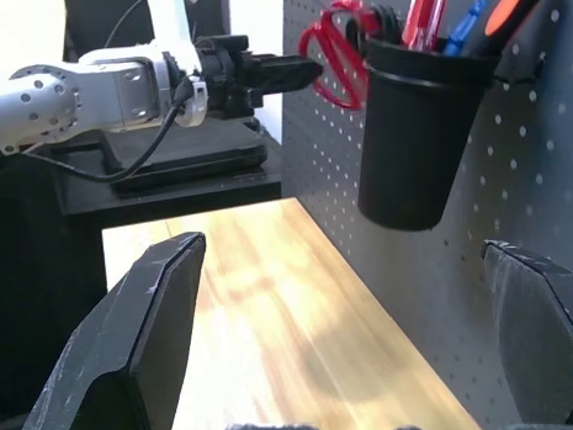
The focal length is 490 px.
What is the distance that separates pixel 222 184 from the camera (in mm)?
1093

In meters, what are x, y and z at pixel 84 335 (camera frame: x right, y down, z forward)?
(-0.036, 0.021, 0.087)

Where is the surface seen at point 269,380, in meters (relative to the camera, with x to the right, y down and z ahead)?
(-0.017, 0.161, 0.475)

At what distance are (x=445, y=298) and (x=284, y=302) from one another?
0.654ft

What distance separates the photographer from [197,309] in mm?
562

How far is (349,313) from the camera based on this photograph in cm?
56.3

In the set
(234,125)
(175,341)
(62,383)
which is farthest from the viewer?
(234,125)

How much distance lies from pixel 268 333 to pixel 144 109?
269 mm

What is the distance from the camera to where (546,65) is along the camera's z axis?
305 millimetres

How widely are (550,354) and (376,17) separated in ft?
1.237

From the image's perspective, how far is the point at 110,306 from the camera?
0.307 feet

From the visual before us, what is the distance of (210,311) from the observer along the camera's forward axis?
56.1 centimetres

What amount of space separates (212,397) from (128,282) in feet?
1.279

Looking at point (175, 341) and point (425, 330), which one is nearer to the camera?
point (175, 341)

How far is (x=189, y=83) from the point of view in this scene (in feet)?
1.325

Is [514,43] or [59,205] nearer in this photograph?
[514,43]

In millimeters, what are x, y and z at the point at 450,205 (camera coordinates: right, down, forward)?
(142, -9, 422)

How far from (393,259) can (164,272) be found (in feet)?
1.481

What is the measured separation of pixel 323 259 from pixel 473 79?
1.330 feet

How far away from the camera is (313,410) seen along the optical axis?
1.463 ft

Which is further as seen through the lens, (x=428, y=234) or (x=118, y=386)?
(x=428, y=234)

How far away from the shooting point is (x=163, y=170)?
3.440 ft

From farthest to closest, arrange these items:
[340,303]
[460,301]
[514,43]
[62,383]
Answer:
[340,303], [460,301], [514,43], [62,383]
